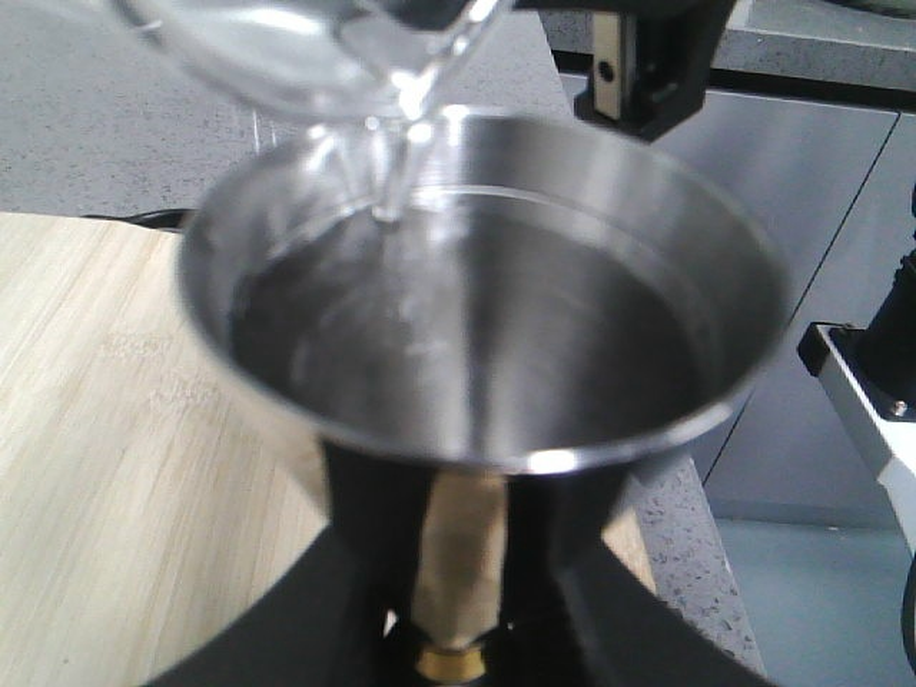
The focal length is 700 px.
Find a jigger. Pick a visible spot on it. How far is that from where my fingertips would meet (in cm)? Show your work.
Where the fingertips would meet: at (456, 515), depth: about 11.6 cm
Jigger: at (567, 308), depth: about 11.7 cm
Forward = object depth - fingertip depth = 11.7 - 11.6 = 0.1 cm
Right of the fingertips: about 1.8 cm
Down from the fingertips: about -3.4 cm
Total distance = sqrt(forward^2 + right^2 + down^2) = sqrt(0.1^2 + 1.8^2 + (-3.4)^2) = 3.8 cm
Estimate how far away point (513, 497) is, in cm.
6.1
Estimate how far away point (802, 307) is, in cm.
91.1
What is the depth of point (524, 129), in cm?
11.5
